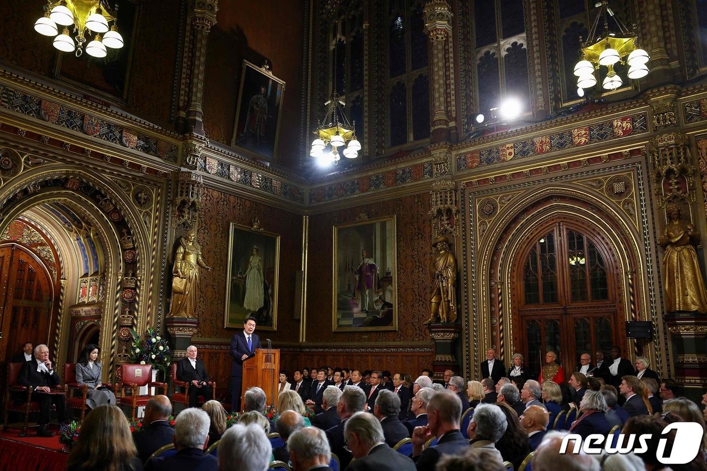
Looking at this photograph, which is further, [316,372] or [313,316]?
[313,316]

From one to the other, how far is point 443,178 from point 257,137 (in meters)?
5.08

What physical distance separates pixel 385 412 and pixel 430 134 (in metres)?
10.2

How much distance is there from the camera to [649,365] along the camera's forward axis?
33.0 ft

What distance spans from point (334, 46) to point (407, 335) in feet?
28.9

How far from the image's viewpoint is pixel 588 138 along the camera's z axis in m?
11.4

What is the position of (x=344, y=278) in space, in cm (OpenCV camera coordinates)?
(-24, 111, 1459)

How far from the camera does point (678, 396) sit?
931 centimetres

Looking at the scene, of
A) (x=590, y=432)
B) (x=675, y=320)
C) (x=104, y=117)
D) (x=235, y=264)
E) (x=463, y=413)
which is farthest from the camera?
(x=235, y=264)

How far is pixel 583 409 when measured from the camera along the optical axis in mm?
5453

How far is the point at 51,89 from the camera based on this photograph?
10477mm

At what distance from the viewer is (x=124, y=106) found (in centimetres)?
1200

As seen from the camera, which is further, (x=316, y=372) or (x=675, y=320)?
(x=316, y=372)

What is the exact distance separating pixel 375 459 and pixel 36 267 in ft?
41.0

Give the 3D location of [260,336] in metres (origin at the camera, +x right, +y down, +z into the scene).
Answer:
(-2.28, 2.47, 13.80)

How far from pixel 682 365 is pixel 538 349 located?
2.86m

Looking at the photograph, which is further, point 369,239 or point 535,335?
point 369,239

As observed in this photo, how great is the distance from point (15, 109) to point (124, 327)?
15.1ft

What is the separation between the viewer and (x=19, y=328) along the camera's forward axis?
41.9 feet

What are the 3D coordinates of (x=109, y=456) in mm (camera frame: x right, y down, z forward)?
(-1483, 1343, 3424)

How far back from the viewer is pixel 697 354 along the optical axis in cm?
943

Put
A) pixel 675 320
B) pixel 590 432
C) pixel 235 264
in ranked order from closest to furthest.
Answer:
1. pixel 590 432
2. pixel 675 320
3. pixel 235 264

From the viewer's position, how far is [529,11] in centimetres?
1295
